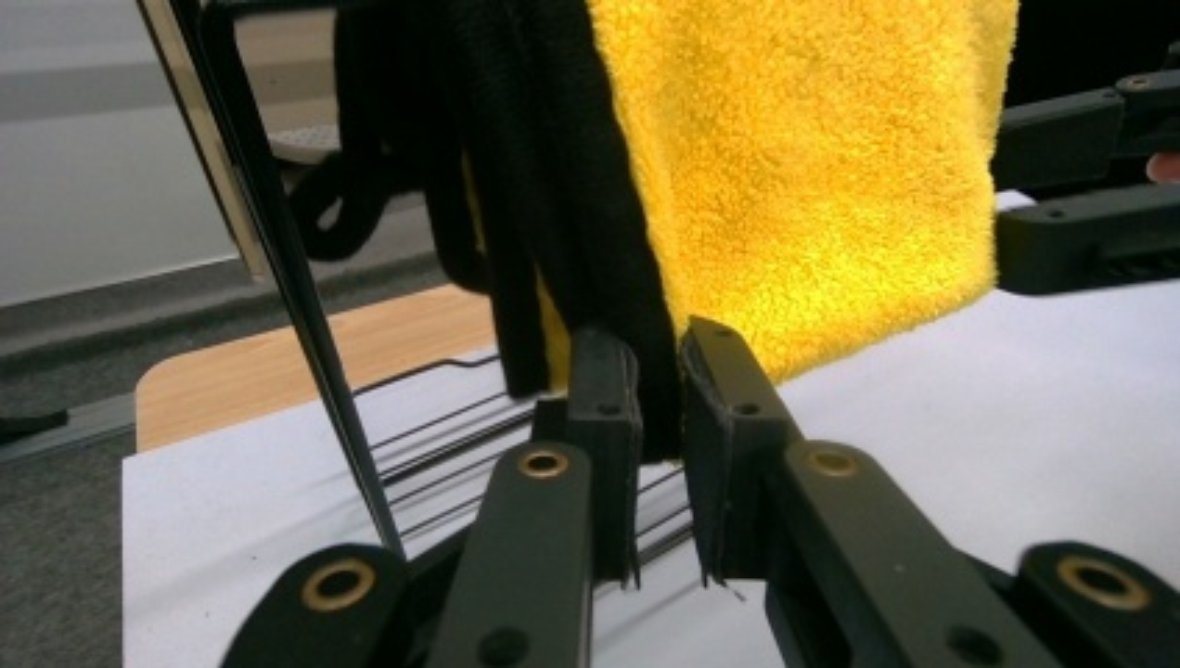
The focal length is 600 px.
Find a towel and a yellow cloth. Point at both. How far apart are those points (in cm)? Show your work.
Towel: at (727, 148), depth ≈ 13.0 cm
Yellow cloth: at (808, 107), depth ≈ 13.4 cm
Offset across the image ≈ 2.2 cm
Depth offset = 13.4 - 13.0 = 0.4 cm
Total distance = √(offset across the image² + depth offset²) = √(2.2² + 0.4²) = 2.2 cm
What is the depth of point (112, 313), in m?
1.202
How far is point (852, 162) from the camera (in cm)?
13.8
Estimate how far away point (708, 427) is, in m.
0.081
